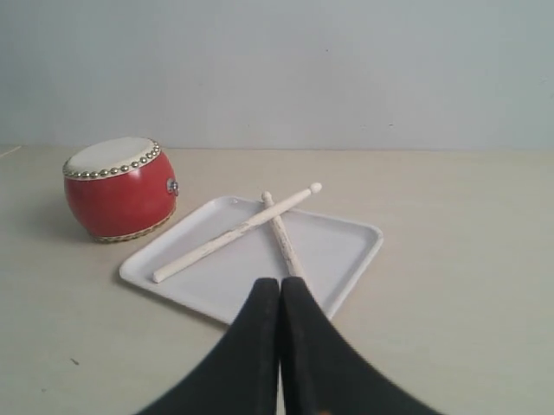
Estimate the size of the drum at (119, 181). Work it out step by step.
Actual size ~ 14.6 cm
Endpoints: (106, 141), (138, 237)
Apparent size = sqrt((138 - 106)**2 + (237 - 141)**2) = 101 px
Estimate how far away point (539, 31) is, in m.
0.54
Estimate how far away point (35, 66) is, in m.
0.90
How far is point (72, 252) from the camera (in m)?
0.57
